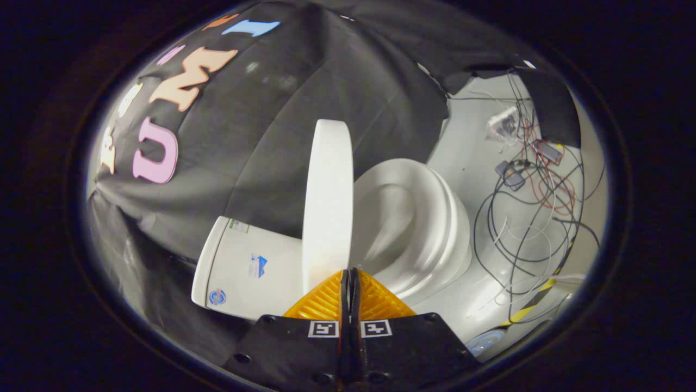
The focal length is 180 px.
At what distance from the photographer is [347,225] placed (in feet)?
0.452

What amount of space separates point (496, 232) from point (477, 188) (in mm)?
206

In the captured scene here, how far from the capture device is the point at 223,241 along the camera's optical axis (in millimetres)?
389

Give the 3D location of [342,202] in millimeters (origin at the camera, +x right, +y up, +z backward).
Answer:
(-8, 0, -141)

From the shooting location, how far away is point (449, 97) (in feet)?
2.504

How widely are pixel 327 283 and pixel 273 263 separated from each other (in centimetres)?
40.4

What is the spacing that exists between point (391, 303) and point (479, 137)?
2.670 feet

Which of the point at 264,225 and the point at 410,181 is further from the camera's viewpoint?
the point at 264,225

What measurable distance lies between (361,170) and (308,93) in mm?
426

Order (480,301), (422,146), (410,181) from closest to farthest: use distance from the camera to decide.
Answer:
(410,181) < (480,301) < (422,146)

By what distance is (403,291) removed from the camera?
0.229 meters

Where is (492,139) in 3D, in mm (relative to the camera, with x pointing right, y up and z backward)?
(570, 300, -515)

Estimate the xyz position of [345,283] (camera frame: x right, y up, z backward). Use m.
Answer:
(-0.005, -0.066, -0.115)

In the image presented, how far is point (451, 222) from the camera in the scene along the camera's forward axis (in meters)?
0.212

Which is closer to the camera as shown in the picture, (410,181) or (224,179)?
(410,181)

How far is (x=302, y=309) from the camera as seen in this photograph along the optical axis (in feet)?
0.275

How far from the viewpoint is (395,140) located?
0.729 metres

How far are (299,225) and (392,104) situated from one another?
73.3cm

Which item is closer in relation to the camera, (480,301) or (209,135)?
(480,301)

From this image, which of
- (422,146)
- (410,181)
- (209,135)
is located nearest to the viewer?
(410,181)

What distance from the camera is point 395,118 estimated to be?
68.5 centimetres

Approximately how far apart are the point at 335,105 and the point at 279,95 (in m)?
0.224

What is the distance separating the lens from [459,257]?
23.5 cm
